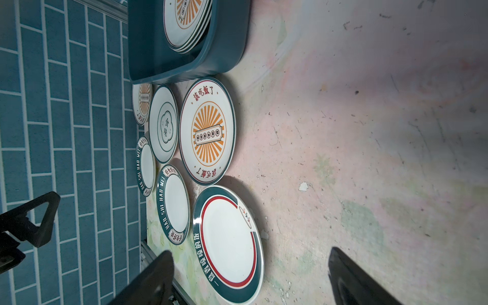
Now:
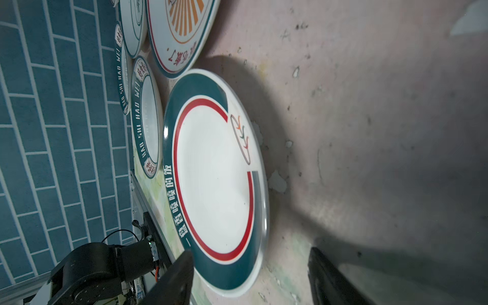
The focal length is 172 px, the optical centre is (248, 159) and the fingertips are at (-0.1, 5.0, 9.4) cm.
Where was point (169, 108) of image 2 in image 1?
[198, 202]
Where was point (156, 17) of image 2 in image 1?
[186, 148]
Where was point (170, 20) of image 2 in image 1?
[195, 152]
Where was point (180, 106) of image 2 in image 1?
[205, 200]
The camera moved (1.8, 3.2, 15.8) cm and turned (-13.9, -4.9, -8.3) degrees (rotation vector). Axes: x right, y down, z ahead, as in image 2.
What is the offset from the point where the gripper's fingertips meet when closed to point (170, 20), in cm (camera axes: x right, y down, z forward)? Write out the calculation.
Match in image 1: (195, 152)
Lens distortion: small, but non-square pixels can throw off triangulation
Estimated depth ≈ 19.2 cm
Right of the camera ≈ -8.6 cm
Down from the camera ≈ -14.5 cm
Offset = (right, down, depth) − fingertips = (-8.6, -14.5, 19.2) − (-0.1, 5.0, 9.4) = (-8.5, -19.5, 9.8) cm
Between the fingers? no
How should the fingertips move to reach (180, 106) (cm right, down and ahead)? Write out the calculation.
Match in image 1: (205, 200)
Lens distortion: small, but non-square pixels can throw off triangulation
Estimated depth ≈ 16.8 cm
Right of the camera ≈ -6.6 cm
Down from the camera ≈ -4.8 cm
Offset = (right, down, depth) − fingertips = (-6.6, -4.8, 16.8) − (-0.1, 5.0, 9.4) = (-6.5, -9.8, 7.4) cm
Between the fingers? no
